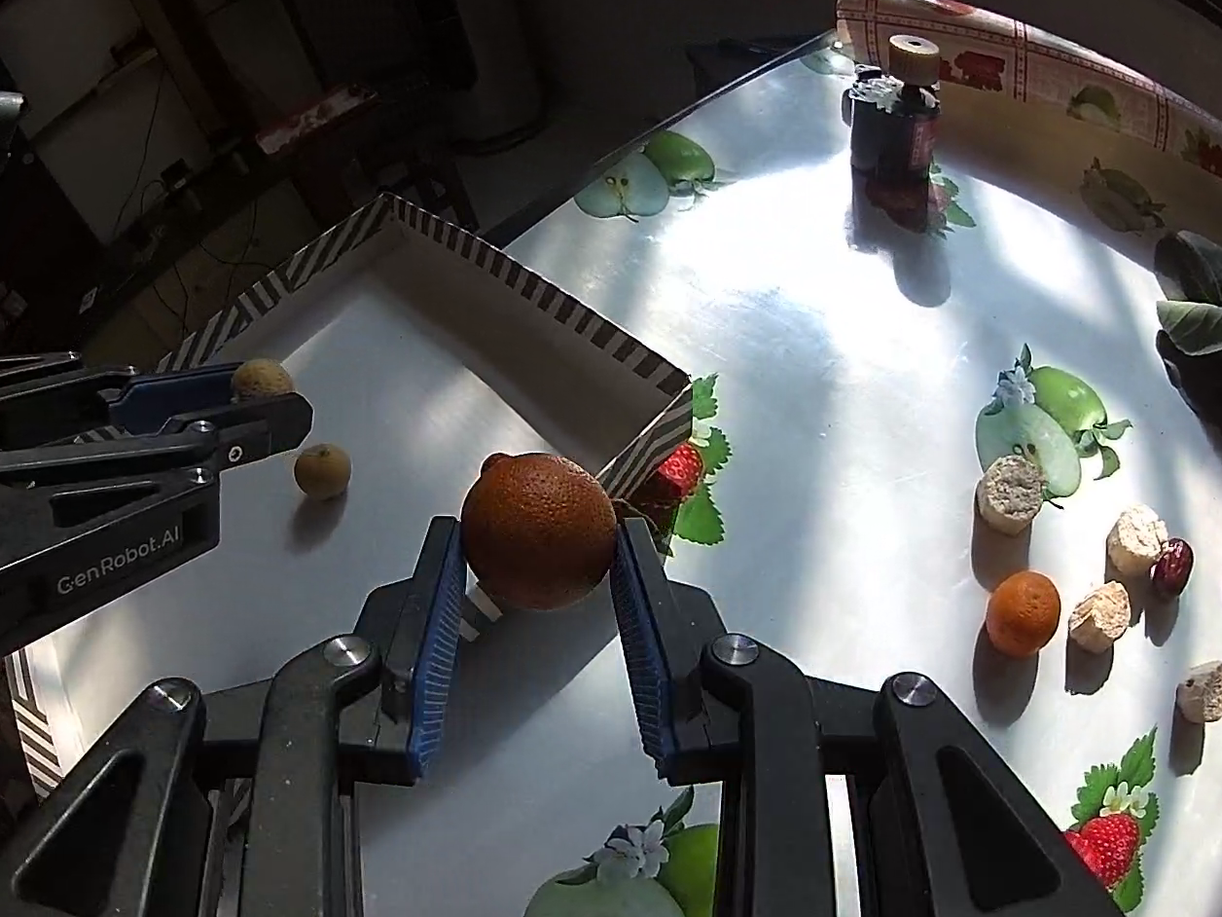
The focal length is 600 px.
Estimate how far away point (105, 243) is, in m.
1.58
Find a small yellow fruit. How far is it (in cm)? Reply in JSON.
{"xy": [324, 464], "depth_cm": 24.3}
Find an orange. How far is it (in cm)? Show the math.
Position in the image: (540, 521)
Opposite edges: (538, 454), (538, 608)
Apparent size = 608 − 454 = 154 px
Real size ≈ 3.0 cm
Depth = focal length × real size / apparent size = 600 × 3.0 / 154 = 11.7 cm
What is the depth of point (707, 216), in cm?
32.8
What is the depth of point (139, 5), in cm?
120.5
